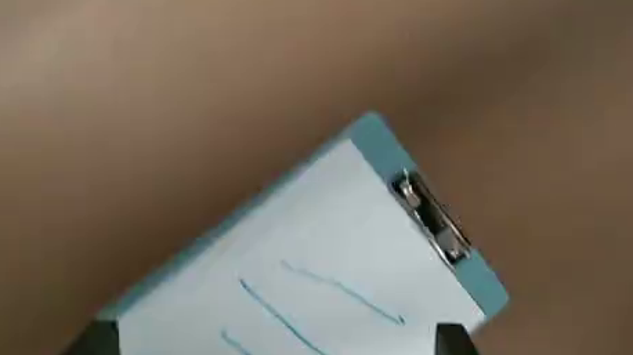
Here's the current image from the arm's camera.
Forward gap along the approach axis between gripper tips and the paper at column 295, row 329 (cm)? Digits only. 30.6
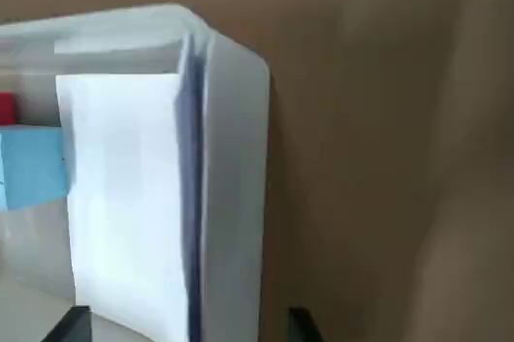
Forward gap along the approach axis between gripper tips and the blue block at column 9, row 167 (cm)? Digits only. 12.8
